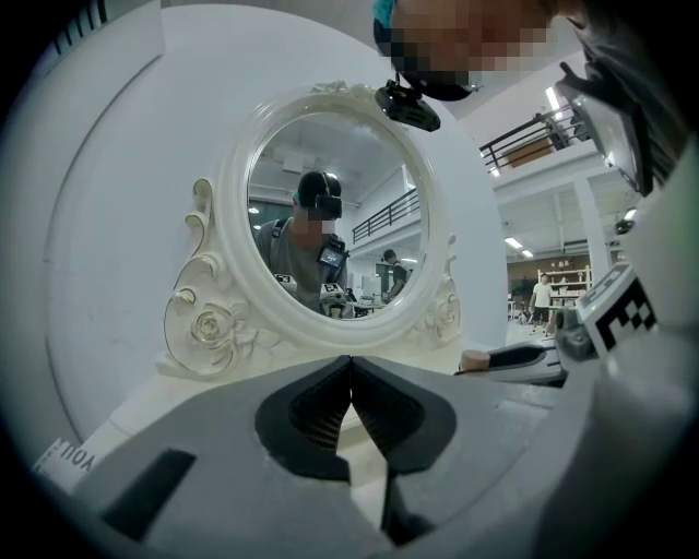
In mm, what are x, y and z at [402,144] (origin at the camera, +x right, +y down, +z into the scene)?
(162, -414, 421)

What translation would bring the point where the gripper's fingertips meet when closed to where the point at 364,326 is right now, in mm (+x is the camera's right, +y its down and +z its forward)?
(17, 40, 188)

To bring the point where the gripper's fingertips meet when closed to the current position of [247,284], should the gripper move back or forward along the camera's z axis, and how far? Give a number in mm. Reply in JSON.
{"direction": "forward", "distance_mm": 107}

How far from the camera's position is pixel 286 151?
0.290m

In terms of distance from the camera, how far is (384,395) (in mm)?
71

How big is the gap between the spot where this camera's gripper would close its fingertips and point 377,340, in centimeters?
20.7

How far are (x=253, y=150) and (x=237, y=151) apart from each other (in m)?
0.037

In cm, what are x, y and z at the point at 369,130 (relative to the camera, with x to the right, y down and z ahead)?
(5.6, -43.3, 39.0)

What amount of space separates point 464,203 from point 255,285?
724 millimetres

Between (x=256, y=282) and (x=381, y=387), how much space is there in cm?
21.9

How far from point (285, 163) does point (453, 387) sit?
1.346ft

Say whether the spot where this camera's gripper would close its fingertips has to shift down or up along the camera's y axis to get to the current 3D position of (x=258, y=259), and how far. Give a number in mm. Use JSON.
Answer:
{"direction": "up", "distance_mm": 80}

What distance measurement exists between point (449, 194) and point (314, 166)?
0.445 metres

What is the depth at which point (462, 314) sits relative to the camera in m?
0.449

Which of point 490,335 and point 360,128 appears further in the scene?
point 490,335

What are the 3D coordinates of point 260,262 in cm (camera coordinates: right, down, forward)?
(-13.5, -2.2, 22.8)

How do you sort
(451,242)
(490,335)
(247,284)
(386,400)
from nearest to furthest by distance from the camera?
1. (386,400)
2. (247,284)
3. (451,242)
4. (490,335)

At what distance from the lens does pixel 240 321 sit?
221mm

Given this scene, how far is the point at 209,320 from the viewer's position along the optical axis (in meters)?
0.185

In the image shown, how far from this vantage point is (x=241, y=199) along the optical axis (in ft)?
0.730

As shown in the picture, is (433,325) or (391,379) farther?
(433,325)

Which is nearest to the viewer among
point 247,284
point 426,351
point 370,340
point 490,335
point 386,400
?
point 386,400

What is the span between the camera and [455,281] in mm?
438

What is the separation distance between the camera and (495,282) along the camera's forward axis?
0.635 m

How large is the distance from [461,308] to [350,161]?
20.58 inches

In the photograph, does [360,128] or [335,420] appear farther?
[360,128]

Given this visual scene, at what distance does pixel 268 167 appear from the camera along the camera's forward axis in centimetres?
27.3
